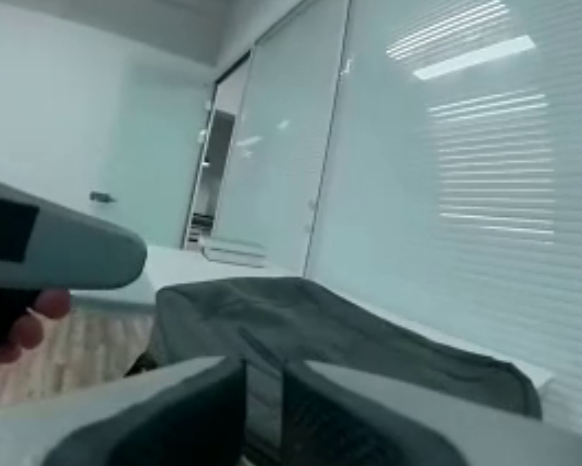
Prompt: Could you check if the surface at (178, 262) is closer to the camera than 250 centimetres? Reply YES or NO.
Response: YES.

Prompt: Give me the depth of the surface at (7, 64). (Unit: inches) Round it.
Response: Approx. 80 inches.

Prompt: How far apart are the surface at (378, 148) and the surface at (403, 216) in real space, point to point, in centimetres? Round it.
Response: Approx. 26 centimetres.

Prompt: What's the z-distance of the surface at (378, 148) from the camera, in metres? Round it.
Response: Approx. 1.07 metres.

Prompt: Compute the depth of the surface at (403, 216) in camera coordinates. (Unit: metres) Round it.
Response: Approx. 0.96 metres.

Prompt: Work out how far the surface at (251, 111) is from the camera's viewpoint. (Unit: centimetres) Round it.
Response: Approx. 207 centimetres.

